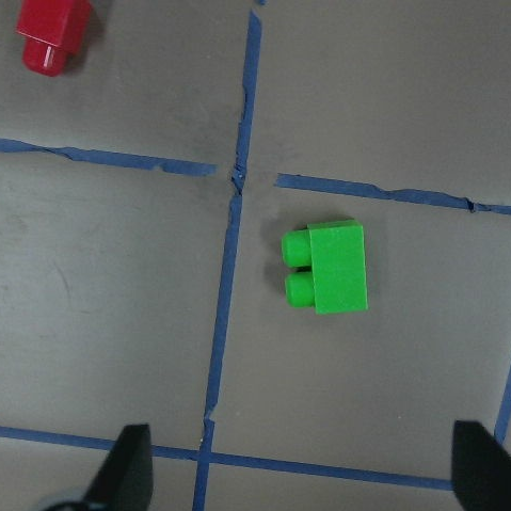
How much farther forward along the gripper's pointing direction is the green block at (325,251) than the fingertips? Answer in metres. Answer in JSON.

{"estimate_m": 0.195}

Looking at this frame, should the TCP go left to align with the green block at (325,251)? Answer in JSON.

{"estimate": false}

